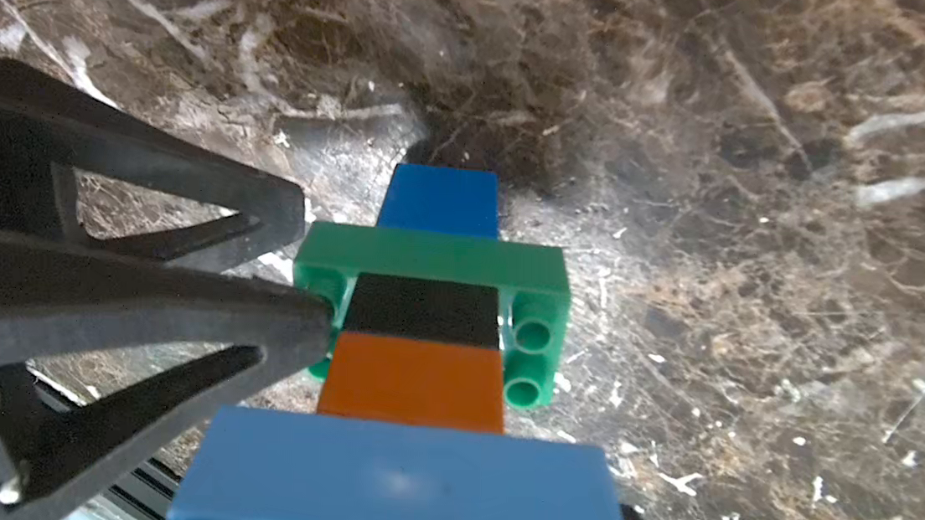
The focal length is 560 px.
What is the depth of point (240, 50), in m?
0.18
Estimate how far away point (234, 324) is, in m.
0.11
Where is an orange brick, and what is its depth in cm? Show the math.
Pixel: (397, 380)
Endpoints: (328, 371), (501, 393)
Span in pixels = √((501 − 328)² + (393 − 371)²) = 174 px
True span ≈ 3.2 cm
Depth = focal length × true span ÷ span in pixels = 560 × 3.2 ÷ 174 = 10.3 cm
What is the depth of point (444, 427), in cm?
9.4
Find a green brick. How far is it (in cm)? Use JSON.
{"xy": [342, 251], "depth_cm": 13.4}
